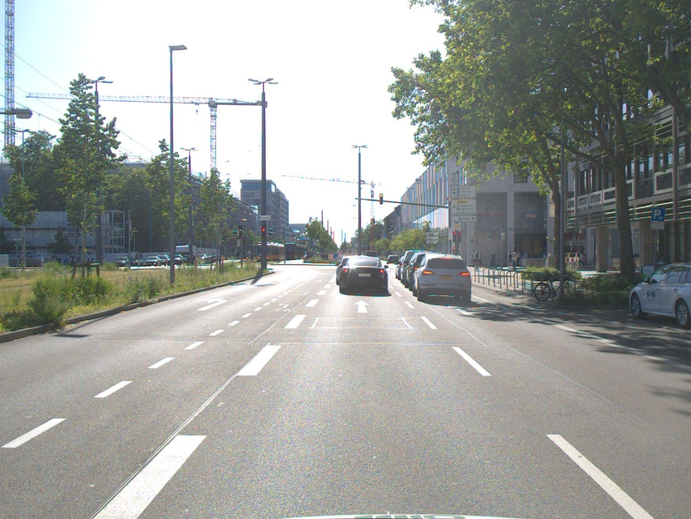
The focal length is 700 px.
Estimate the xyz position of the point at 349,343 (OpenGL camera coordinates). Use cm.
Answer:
(8, -142, -1234)

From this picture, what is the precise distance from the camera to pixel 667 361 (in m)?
10.5

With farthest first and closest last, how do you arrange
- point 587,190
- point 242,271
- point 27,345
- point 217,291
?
point 587,190 > point 242,271 > point 217,291 > point 27,345

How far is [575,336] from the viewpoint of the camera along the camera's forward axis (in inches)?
548

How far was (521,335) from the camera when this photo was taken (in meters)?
13.8

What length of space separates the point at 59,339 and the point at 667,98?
747 inches

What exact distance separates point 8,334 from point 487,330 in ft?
30.0

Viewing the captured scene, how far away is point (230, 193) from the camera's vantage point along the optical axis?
40.7m

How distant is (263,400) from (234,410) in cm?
61

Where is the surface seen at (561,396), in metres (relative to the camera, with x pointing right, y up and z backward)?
(2.41, -1.45, -7.69)

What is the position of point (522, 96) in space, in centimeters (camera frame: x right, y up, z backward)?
(519, 454, -2021)

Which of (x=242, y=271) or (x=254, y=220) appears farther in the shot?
(x=254, y=220)

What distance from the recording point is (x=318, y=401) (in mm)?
7383

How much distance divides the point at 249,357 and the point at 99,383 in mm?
2580

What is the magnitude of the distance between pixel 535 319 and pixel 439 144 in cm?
1530

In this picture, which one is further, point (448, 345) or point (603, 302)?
point (603, 302)

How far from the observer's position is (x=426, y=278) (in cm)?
2428

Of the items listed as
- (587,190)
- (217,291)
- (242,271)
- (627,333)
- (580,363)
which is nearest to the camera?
(580,363)

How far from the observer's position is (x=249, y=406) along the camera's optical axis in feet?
23.5

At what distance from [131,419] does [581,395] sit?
15.8 feet

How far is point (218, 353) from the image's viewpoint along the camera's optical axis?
35.6 ft

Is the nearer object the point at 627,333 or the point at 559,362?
the point at 559,362

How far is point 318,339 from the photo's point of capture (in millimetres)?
13110
